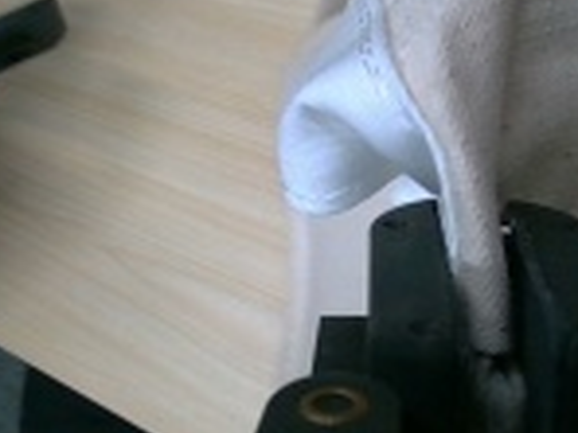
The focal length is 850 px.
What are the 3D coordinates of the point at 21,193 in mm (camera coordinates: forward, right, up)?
(435, -128, 11)

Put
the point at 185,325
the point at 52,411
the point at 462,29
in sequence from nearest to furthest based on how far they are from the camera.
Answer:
1. the point at 462,29
2. the point at 185,325
3. the point at 52,411

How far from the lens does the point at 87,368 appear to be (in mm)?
404

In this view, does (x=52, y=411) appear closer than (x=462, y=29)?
No

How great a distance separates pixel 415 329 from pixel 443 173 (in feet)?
0.074

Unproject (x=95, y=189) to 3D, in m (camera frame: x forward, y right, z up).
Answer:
(0.408, -0.088, 0.013)

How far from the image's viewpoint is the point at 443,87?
9.4cm

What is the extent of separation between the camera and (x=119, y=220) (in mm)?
399

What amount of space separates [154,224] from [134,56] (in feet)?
0.259

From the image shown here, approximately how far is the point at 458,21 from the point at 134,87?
12.63 inches

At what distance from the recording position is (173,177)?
0.384 meters

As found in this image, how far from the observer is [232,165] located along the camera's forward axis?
1.205 feet

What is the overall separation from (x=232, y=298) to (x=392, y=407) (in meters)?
0.294

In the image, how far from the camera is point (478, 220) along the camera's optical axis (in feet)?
0.302

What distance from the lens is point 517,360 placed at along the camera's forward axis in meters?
0.089

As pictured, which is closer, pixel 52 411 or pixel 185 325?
pixel 185 325

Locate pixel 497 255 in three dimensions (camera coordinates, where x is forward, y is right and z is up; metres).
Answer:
(0.092, 0.023, -0.004)

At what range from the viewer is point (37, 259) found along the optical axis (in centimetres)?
42.6

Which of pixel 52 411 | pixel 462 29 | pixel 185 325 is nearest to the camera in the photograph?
pixel 462 29

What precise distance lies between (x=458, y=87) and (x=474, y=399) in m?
0.034

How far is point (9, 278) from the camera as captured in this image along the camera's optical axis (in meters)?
0.435

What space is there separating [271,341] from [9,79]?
202mm
